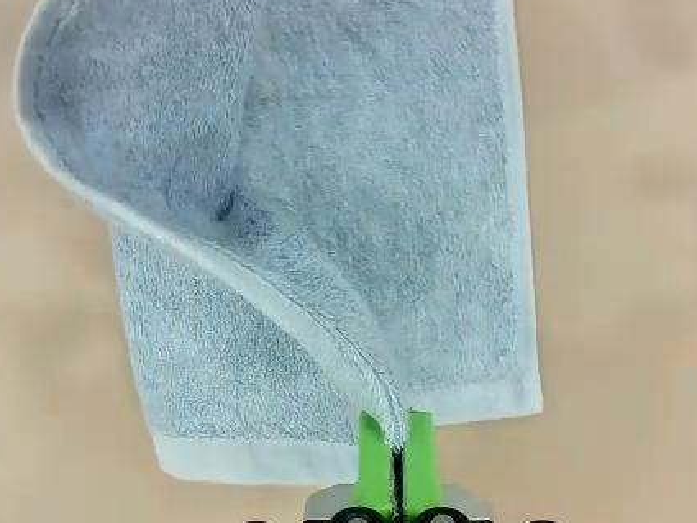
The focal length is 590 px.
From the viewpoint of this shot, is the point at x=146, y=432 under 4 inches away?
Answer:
No.
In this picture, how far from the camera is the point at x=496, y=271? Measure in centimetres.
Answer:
23.1 centimetres.
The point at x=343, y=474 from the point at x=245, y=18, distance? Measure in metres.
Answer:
The distance is about 0.186 metres.
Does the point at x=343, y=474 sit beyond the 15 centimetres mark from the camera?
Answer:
Yes.
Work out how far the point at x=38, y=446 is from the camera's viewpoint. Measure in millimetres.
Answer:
Somewhere near 277 millimetres.
